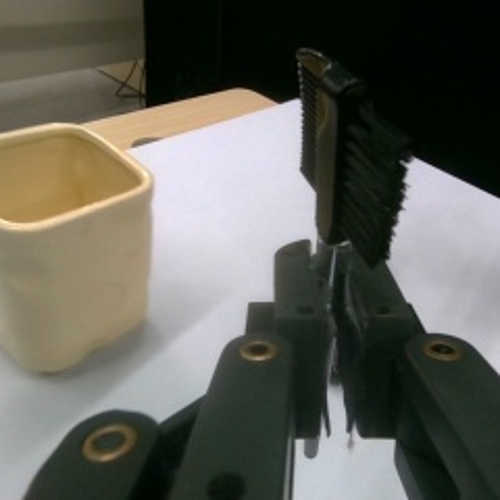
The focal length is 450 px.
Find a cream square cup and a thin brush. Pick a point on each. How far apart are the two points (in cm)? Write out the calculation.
Cream square cup: pixel (46, 192), depth ≈ 26.9 cm
Thin brush: pixel (357, 148), depth ≈ 7.4 cm
Difference across the image ≈ 15.4 cm
Depth difference = 26.9 - 7.4 = 19.5 cm
Straight-line distance = √(difference across the image² + depth difference²) = √(15.4² + 19.5²) = 24.8 cm
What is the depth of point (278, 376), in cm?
6.5
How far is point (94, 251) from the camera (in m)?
0.21
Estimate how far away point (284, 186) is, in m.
0.47
